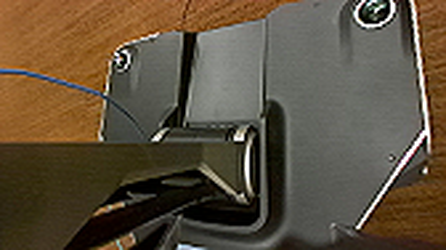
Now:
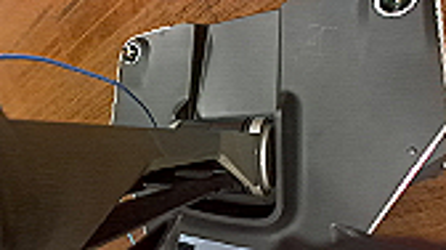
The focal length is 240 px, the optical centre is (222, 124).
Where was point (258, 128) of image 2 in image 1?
[242, 137]
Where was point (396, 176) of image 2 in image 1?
[377, 182]
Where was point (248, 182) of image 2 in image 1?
[231, 190]
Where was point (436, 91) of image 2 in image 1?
[413, 98]
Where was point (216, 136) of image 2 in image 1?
[198, 147]
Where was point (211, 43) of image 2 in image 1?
[199, 51]
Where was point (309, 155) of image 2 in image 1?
[293, 163]
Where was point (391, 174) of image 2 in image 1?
[371, 181]
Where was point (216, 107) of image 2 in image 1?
[204, 114]
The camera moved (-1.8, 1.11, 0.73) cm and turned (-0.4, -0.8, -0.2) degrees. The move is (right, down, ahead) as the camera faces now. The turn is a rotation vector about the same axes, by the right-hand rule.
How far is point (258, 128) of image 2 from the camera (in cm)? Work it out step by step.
In image 1: (242, 137)
Lens distortion: small
Corrected for the turn = (242, 137) rotated by (0.4, 0.8, 0.2) degrees = (245, 135)
Shift in x = 245 - 258 = -13 px
Pixels from centre = 245 - 222 = 23 px
Depth = (focal length * move right - pixels from centre * move ahead) / shift = (240 * (-1.8) - 23 * 0.73) / (-13) = (-432 - 16.79) / (-13) = -448.79 / (-13) = 34.5 cm
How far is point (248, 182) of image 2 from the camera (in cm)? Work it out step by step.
In image 1: (231, 190)
Lens distortion: small
Corrected for the turn = (231, 190) rotated by (0.4, 0.8, 0.2) degrees = (234, 188)
Shift in x = 234 - 248 = -14 px
Pixels from centre = 234 - 222 = 12 px
Depth = (focal length * move right - pixels from centre * move ahead) / shift = (240 * (-1.8) - 12 * 0.73) / (-14) = (-432 - 8.76) / (-14) = -440.76 / (-14) = 31.5 cm
